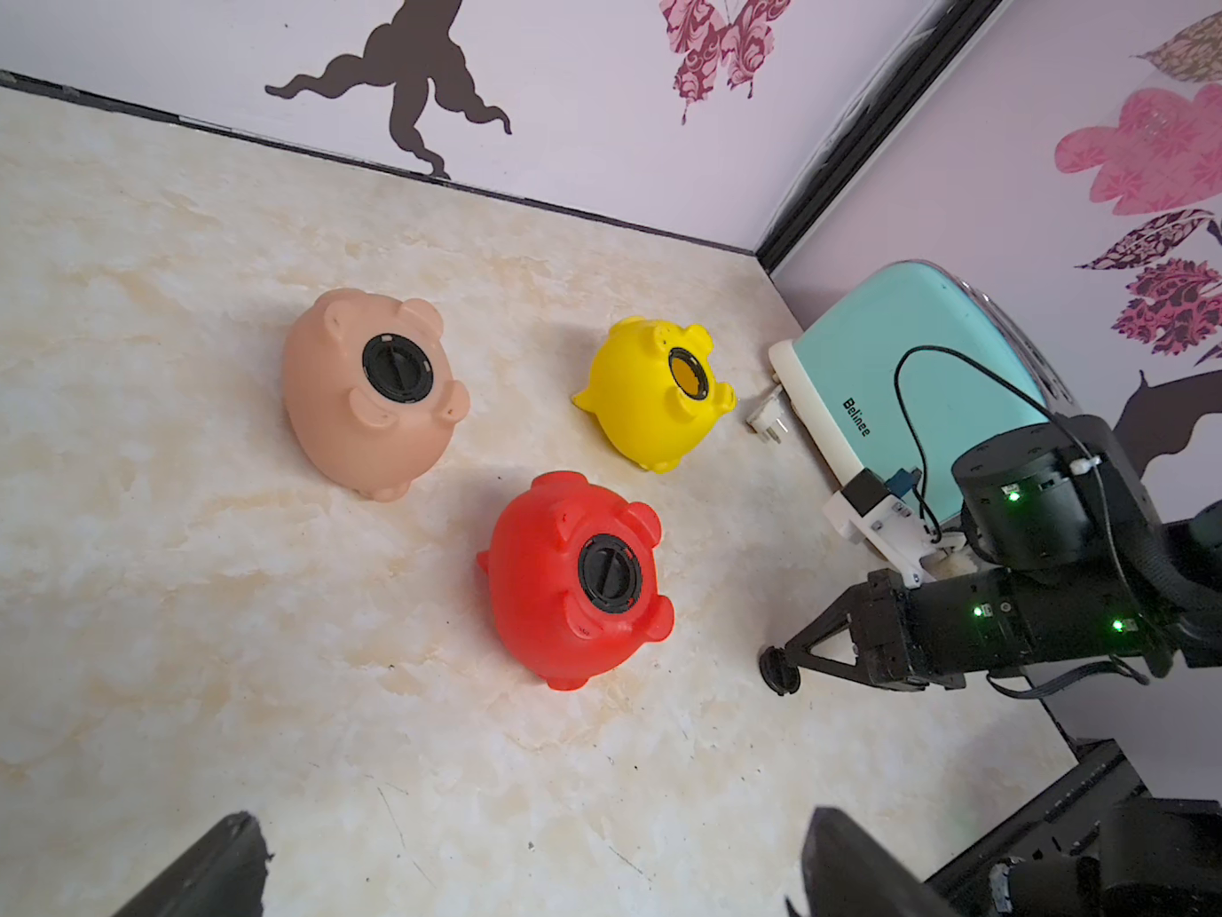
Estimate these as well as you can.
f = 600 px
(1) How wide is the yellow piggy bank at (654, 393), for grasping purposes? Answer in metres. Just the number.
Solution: 0.115
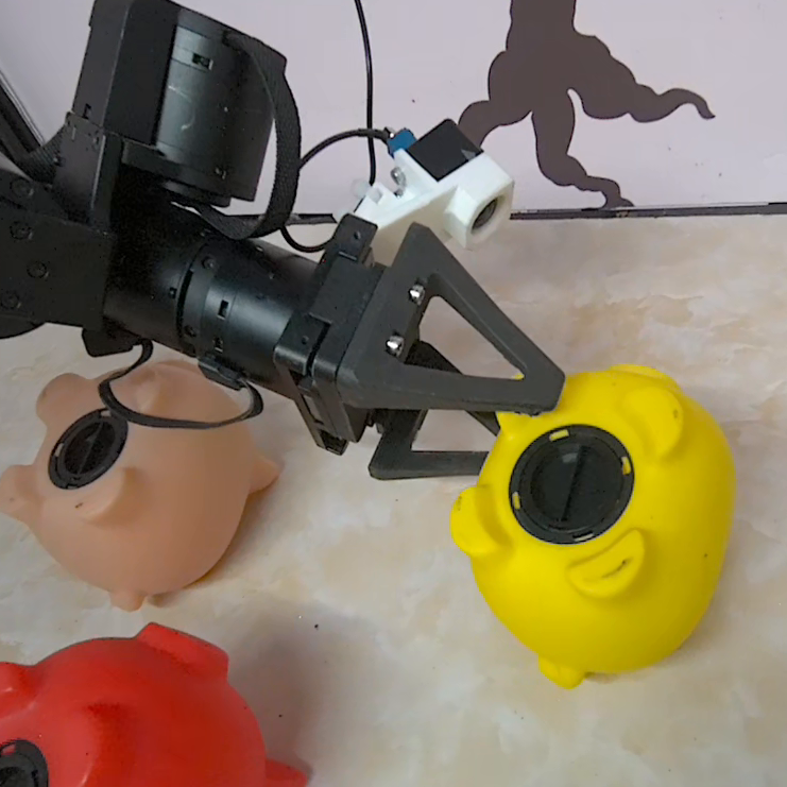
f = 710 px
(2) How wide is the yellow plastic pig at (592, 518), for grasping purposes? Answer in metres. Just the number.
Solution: 0.105
